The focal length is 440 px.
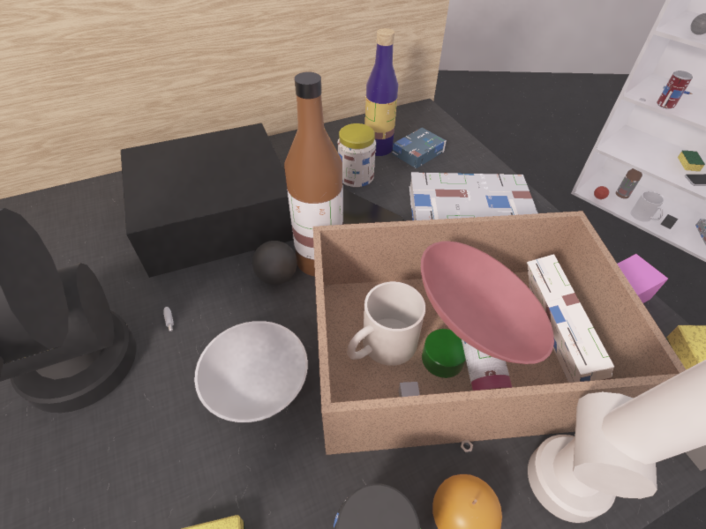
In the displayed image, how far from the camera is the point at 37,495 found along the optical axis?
0.481 metres

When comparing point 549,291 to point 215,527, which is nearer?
point 215,527

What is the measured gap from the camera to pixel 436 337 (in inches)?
22.80

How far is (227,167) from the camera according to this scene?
717 mm

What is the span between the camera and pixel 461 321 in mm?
507

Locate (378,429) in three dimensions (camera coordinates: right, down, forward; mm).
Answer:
(27, 177, 469)

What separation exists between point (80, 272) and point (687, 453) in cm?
73.9

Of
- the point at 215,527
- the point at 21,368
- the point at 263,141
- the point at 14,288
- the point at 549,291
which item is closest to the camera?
the point at 14,288

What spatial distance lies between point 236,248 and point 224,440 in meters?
0.302

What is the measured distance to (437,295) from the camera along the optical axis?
1.708 ft

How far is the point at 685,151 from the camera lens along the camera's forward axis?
186.6 cm

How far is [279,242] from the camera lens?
2.139ft

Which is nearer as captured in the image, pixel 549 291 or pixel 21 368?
pixel 21 368

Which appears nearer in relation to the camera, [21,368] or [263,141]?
[21,368]

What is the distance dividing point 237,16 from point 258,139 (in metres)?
0.215

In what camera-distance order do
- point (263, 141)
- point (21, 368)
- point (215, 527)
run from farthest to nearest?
point (263, 141) → point (21, 368) → point (215, 527)

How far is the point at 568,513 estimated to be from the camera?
452 mm

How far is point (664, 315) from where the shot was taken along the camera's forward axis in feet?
2.133

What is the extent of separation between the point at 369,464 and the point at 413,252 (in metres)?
0.289

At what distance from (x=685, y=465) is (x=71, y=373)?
734 mm

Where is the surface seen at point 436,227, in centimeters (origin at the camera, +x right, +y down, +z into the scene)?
(11.5, -5.2, 60.4)

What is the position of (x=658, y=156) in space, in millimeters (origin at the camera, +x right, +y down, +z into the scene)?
(1323, -468, 1903)

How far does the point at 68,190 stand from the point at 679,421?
952mm
